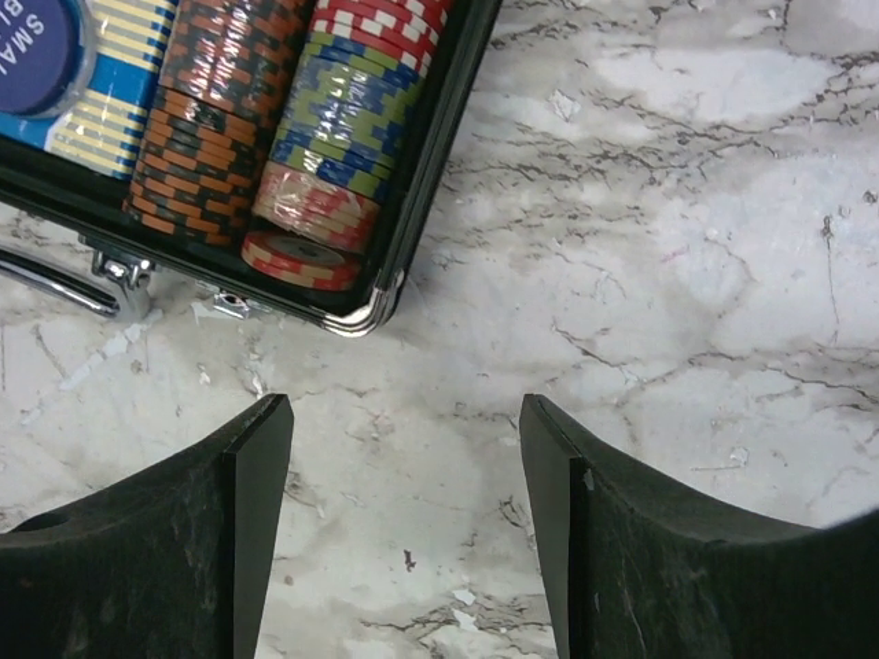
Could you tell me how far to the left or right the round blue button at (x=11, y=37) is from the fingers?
left by 13 cm
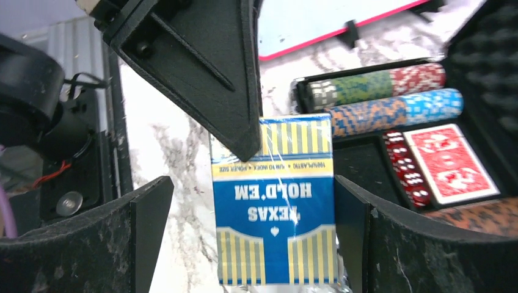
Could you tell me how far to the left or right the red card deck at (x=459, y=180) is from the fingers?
right by 22 cm
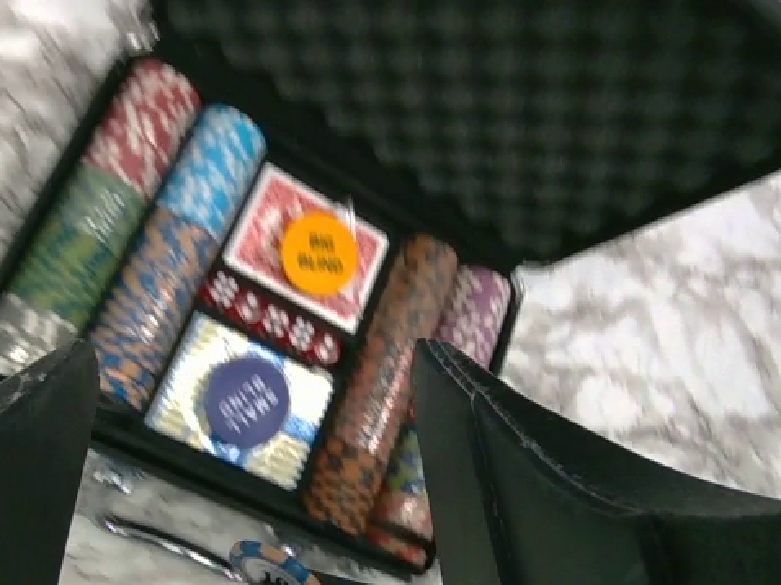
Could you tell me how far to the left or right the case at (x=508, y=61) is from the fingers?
right by 12 cm
